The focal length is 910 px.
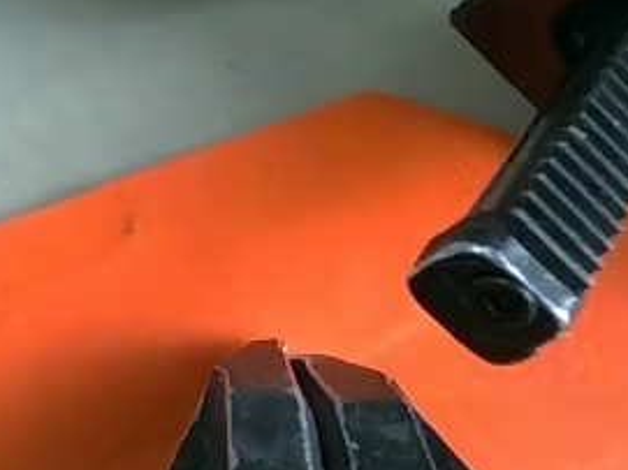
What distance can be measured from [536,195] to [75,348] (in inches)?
2.26

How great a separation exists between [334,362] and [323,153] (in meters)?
0.044

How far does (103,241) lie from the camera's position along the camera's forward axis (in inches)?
4.48

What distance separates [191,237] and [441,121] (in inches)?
1.56

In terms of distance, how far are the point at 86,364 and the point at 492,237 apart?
50 mm

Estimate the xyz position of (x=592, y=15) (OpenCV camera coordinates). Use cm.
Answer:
(3.1, -2.4, 10.5)

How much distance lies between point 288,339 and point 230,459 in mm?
39

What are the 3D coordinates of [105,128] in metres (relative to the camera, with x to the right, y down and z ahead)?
(-0.030, -0.015, 0.128)

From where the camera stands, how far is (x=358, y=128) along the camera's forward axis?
128 millimetres

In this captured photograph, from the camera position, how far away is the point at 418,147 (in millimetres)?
127

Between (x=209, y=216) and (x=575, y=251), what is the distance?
0.177 feet

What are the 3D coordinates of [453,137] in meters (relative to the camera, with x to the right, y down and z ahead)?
(0.019, -0.013, 0.128)

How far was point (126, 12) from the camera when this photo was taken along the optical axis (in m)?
0.142

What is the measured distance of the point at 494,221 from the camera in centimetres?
7.5

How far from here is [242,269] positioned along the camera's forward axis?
0.113 m

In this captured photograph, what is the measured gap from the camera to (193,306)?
0.358ft

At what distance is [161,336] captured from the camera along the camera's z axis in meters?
0.107

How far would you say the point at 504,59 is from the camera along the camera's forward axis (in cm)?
11.1

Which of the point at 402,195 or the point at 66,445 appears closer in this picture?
the point at 66,445
